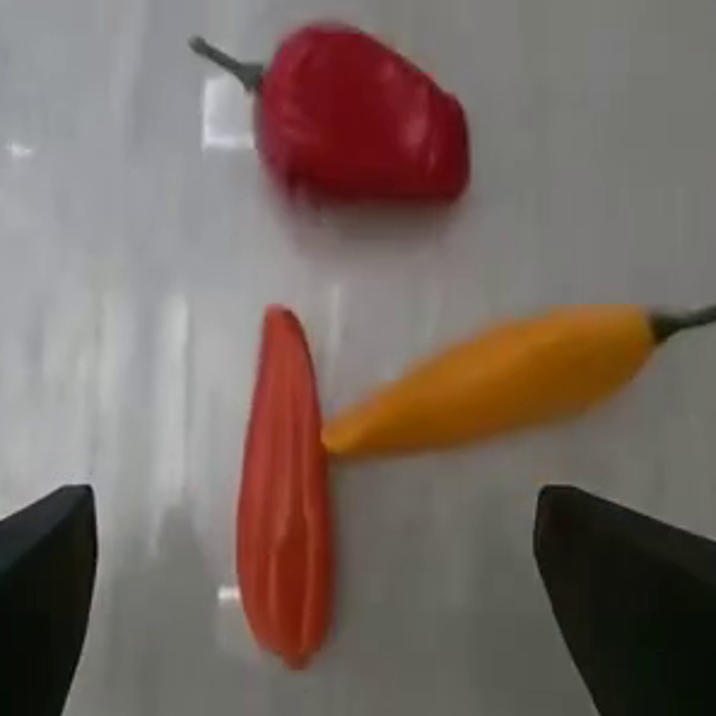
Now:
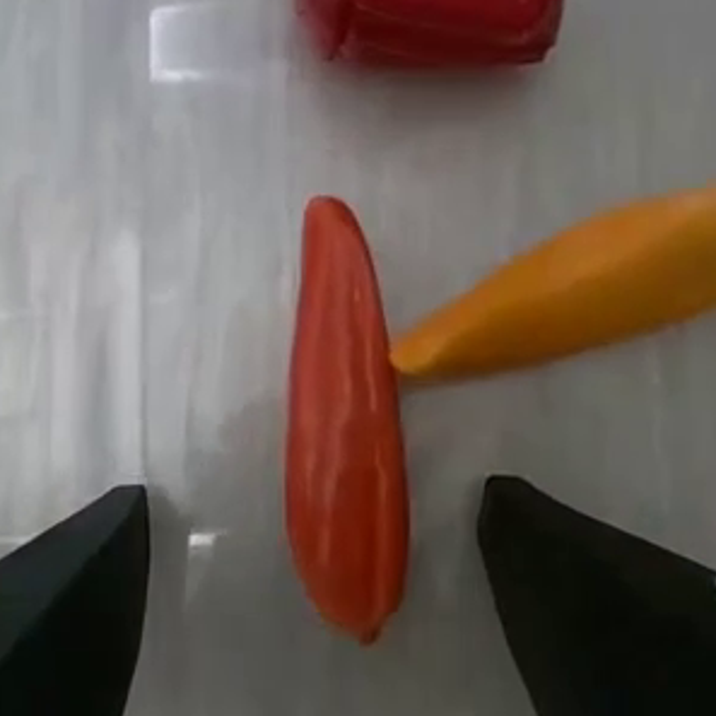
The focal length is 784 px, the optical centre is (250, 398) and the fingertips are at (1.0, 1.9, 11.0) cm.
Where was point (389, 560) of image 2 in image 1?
[315, 602]
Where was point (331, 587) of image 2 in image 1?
[271, 622]
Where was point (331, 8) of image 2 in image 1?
[286, 166]
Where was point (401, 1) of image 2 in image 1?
[336, 163]
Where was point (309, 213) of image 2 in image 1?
[266, 318]
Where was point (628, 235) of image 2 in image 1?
[510, 347]
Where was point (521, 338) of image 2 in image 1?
[428, 427]
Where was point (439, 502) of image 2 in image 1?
[362, 557]
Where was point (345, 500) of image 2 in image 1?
[282, 552]
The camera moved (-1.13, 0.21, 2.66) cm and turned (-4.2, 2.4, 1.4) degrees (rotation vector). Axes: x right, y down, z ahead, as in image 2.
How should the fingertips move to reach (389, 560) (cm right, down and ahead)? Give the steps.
Match in image 1: (315, 602)
Lens distortion: small
With the camera's turn undone = (315, 602) rotated by (4.2, -2.4, -1.4) degrees = (285, 540)
Shift in x = 285 - 389 = -104 px
Pixels from centre = 285 - 250 = 35 px
Depth = (focal length * move right - pixels from centre * move ahead) / shift = (784 * (-1.13) - 35 * 2.66) / (-104) = (-885.92 - 93.1) / (-104) = -979.02 / (-104) = 9.4 cm
Right of the camera = (x - centre x) * depth / focal length = (389 - 250) * 9.4 / 784 = 1.7 cm
Down from the camera = (y - centre y) * depth / focal length = (560 - 398) * 9.4 / 784 = 1.9 cm
From the fingertips = (right, down, depth) - fingertips = (1.7, 1.9, 9.4) - (1.0, 1.9, 11.0) = (0.7, 0.0, -1.6) cm
Between the fingers? yes
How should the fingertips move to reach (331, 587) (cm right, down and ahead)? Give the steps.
Match in image 1: (271, 622)
Lens distortion: small
With the camera's turn undone = (271, 622) rotated by (4.2, -2.4, -1.4) degrees = (243, 561)
Shift in x = 243 - 331 = -88 px
Pixels from centre = 243 - 250 = -7 px
Depth = (focal length * move right - pixels from centre * move ahead) / shift = (784 * (-1.13) - (-7) * 2.66) / (-88) = (-885.92 - (-18.62)) / (-88) = -867.3 / (-88) = 9.9 cm
Right of the camera = (x - centre x) * depth / focal length = (331 - 250) * 9.9 / 784 = 1.0 cm
Down from the camera = (y - centre y) * depth / focal length = (587 - 398) * 9.9 / 784 = 2.4 cm
From the fingertips = (right, down, depth) - fingertips = (1.0, 2.4, 9.9) - (1.0, 1.9, 11.0) = (0.0, 0.5, -1.1) cm
Between the fingers? yes
